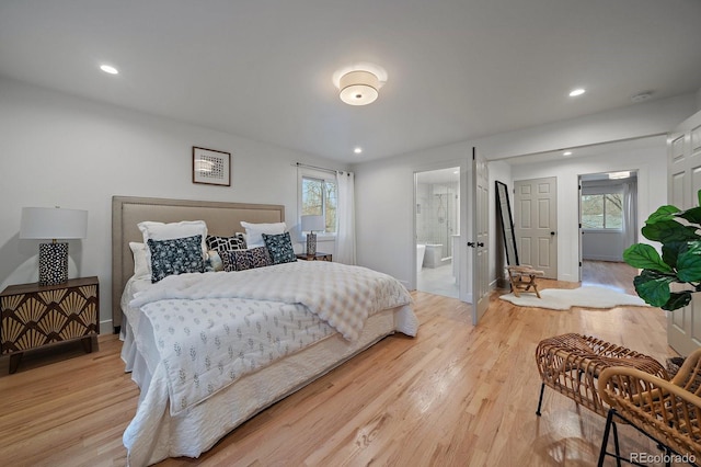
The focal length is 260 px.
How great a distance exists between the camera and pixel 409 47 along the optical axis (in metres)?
1.89

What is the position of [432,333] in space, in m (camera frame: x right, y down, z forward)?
(0.87, 1.07, 2.80)

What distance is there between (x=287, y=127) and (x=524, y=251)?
5346mm

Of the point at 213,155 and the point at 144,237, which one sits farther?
the point at 213,155

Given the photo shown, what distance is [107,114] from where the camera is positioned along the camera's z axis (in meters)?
2.77

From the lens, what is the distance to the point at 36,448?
1366 mm

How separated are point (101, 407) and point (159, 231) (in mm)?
1598

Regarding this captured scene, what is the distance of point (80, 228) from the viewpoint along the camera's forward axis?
2328mm

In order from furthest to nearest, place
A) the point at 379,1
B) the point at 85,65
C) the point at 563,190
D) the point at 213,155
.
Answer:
the point at 563,190 > the point at 213,155 > the point at 85,65 > the point at 379,1

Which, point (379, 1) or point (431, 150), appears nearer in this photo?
point (379, 1)

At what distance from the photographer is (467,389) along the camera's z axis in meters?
1.86

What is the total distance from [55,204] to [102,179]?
438 mm

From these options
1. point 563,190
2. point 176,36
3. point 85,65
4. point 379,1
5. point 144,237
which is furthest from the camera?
point 563,190

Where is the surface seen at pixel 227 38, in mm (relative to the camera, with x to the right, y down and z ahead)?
(-848, -1337, 1813)

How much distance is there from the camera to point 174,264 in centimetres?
253

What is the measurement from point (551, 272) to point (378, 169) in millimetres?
4044

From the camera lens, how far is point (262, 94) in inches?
101

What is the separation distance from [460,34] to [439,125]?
1.67 metres

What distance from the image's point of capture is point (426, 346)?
2.50 metres

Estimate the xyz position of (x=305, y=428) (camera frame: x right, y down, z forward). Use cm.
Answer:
(-26, 113, 153)

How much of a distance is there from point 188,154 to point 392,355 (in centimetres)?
334

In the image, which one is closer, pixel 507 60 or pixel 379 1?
pixel 379 1

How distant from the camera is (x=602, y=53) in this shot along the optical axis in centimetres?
196
